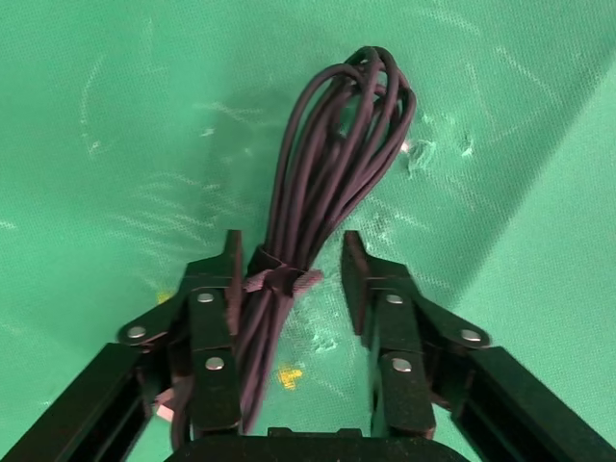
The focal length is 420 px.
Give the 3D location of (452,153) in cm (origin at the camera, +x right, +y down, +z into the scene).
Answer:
(6.1, -3.3, 18.3)

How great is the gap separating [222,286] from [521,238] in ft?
0.455

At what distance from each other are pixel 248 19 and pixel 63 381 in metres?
0.180

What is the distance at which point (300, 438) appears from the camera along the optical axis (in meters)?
0.071

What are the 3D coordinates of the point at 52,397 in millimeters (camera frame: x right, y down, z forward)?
(-120, 79, 185)

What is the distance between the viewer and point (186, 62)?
0.168m

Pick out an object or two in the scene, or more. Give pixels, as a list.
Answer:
- data cable (334, 164)

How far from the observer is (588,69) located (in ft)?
0.602

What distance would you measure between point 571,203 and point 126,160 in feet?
0.633

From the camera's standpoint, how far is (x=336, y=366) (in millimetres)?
195

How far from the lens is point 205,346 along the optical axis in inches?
3.83

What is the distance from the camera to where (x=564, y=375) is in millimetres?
207

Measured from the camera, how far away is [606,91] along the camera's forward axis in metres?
0.186

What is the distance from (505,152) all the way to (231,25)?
12.6 cm

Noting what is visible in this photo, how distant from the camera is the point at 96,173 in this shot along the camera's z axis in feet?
0.561
